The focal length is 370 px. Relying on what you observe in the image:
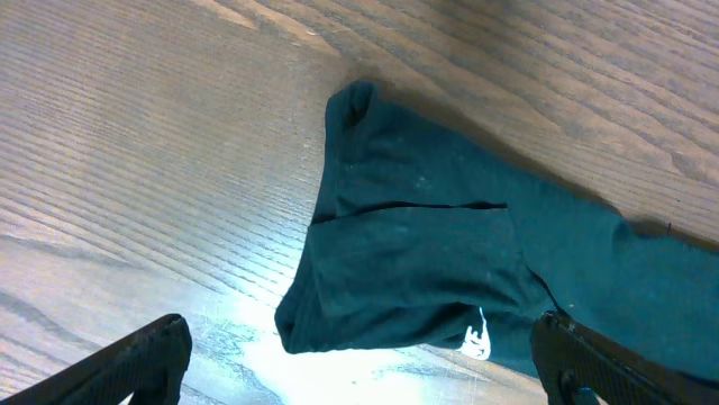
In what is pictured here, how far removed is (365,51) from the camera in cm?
24.7

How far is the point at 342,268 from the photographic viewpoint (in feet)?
0.83

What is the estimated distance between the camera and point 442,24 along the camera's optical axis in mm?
246

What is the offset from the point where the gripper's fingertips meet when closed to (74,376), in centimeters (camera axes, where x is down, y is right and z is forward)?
(-0.4, -4.8, -3.4)

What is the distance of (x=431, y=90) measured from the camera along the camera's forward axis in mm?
248

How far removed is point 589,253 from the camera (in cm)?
25.0

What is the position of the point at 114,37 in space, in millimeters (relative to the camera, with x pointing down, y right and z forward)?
(-112, -169, 245)

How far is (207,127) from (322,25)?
4.13 inches

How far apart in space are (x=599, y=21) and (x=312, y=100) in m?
0.20

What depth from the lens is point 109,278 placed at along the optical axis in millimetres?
253

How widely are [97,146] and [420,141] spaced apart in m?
0.22

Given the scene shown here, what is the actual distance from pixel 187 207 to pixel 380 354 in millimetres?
169

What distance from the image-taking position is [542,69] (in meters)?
0.25

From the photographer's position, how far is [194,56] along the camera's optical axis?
0.807ft

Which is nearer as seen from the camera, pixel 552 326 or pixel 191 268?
pixel 552 326

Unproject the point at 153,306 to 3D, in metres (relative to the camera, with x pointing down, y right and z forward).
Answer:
(0.072, -0.147, 0.254)

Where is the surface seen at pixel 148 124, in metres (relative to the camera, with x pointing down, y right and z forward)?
(-0.054, -0.147, 0.248)

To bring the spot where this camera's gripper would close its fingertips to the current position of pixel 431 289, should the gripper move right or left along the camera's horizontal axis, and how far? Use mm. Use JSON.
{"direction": "right", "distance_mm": 47}

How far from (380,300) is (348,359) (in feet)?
0.16

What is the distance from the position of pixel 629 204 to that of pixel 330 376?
24.2 centimetres

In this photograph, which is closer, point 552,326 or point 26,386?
point 552,326

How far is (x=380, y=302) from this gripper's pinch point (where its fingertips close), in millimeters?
160

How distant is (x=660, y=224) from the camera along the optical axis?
25.4 cm

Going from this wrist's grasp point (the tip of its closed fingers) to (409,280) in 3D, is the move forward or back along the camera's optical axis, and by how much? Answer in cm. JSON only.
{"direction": "forward", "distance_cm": 15.3}
